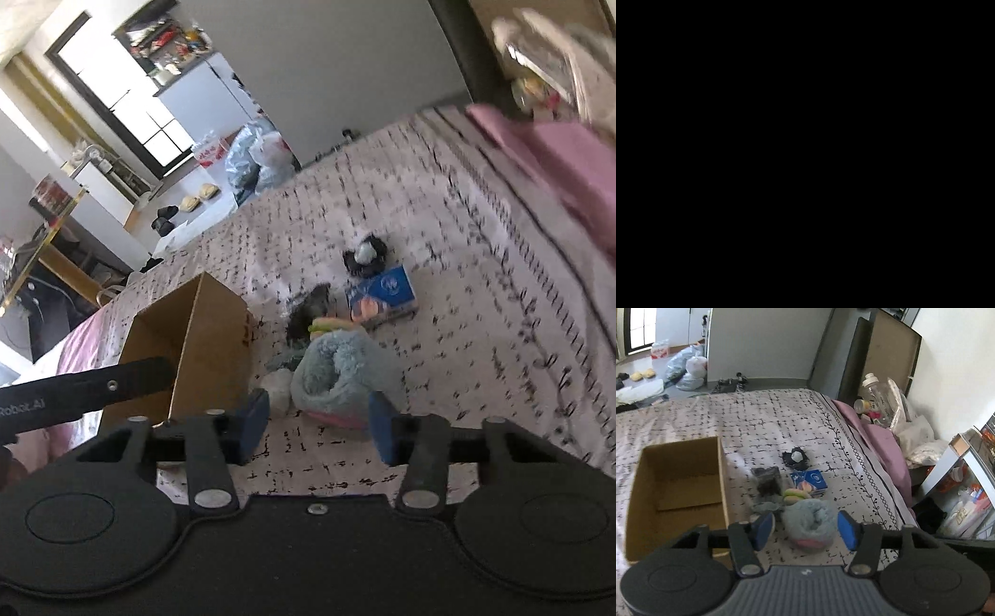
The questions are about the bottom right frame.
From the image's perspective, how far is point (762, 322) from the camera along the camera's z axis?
1.09 metres

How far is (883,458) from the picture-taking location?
539mm

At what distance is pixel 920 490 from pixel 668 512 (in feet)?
2.41

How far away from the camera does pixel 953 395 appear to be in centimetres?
61.1

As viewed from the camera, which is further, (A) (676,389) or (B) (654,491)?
(A) (676,389)

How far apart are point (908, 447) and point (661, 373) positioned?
212.1cm

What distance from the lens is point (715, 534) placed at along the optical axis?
83 mm

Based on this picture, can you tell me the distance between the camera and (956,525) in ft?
1.67

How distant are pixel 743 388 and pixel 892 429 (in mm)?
1132

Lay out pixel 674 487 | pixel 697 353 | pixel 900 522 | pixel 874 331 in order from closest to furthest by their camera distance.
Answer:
pixel 674 487 → pixel 900 522 → pixel 874 331 → pixel 697 353

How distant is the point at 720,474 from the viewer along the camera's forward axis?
0.24 meters

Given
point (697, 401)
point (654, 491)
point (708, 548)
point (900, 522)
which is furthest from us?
point (697, 401)

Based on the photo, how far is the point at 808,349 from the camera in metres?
1.43

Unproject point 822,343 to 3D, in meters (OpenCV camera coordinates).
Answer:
(0.144, -1.030, 1.406)

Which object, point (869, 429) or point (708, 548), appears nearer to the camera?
point (708, 548)

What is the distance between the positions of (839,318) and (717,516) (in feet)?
5.10

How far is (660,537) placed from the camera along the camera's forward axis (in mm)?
229

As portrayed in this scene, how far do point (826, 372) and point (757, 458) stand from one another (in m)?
1.29

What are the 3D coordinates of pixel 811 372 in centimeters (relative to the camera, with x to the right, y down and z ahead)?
(5.3, -84.2, 162.7)

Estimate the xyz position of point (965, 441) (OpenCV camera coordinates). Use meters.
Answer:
(0.331, -0.047, 0.285)

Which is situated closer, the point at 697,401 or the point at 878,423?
the point at 697,401

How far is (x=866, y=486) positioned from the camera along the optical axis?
431mm

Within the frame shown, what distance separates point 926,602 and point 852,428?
1.836 feet
